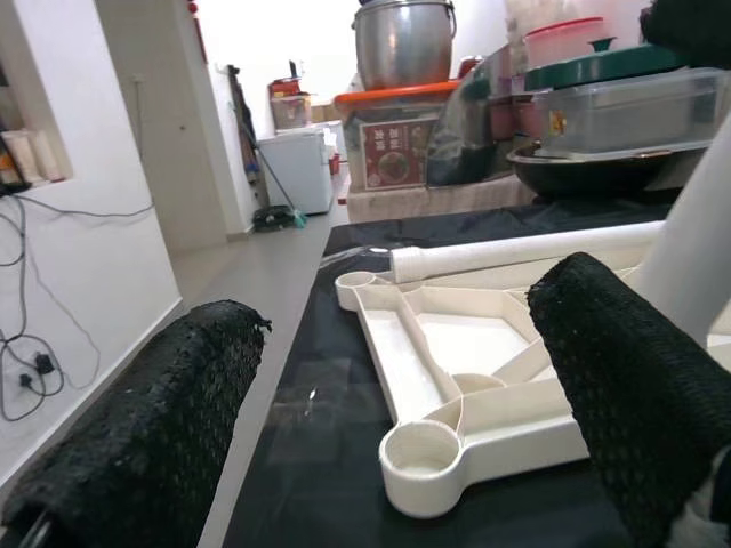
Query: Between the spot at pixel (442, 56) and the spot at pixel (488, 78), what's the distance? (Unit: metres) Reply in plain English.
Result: About 0.14 m.
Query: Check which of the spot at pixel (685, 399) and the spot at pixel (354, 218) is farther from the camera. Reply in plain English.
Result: That's the spot at pixel (354, 218).
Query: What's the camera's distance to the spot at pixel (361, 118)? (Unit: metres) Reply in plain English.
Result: Somewhere near 1.30 m.
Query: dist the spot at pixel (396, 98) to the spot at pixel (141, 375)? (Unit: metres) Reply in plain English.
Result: Approximately 1.30 m.
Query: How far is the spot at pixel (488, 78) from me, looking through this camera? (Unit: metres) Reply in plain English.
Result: I'd say 1.28 m.
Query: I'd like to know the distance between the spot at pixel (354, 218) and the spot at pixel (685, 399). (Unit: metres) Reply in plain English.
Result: It's about 1.29 m.
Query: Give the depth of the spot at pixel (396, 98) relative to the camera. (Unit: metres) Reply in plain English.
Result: 1.27 m, roughly.
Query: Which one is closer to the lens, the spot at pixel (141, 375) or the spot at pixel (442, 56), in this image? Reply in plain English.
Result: The spot at pixel (141, 375) is nearer the lens.
